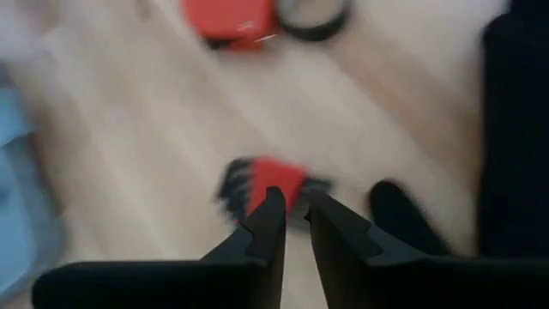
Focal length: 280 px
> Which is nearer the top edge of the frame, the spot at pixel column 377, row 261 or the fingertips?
The fingertips
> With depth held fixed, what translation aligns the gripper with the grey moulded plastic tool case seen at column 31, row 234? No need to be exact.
Left: 6 inches, down: 2 inches
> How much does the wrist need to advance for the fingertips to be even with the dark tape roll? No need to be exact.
3 inches
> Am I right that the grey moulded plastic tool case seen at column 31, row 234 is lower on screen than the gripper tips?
Yes
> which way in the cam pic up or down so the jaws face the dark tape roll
Up
